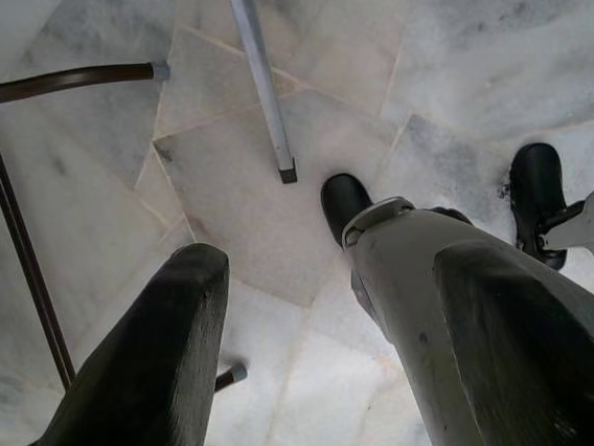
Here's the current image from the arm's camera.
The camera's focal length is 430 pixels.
Query: What's the camera's distance to the point at (328,419)?
A. 69 centimeters
B. 328 centimeters
C. 150 centimeters
D. 31 centimeters
Result: A. 69 centimeters
Query: Which is the more distant of the point at (130,209) and the point at (265,89)?
A. the point at (265,89)
B. the point at (130,209)
Result: B. the point at (130,209)
Query: Would the point at (311,376) be more than 100 centimeters from the camera in this shot?
A. Yes
B. No
Result: B. No
Query: Calculate the distance from the point at (529,194) to the point at (130,209).
A. 58 centimeters
B. 38 centimeters
Result: A. 58 centimeters
Query: Tell me the distance from the viewpoint to the point at (529,194).
A. 60 centimeters
B. 107 centimeters
Result: A. 60 centimeters
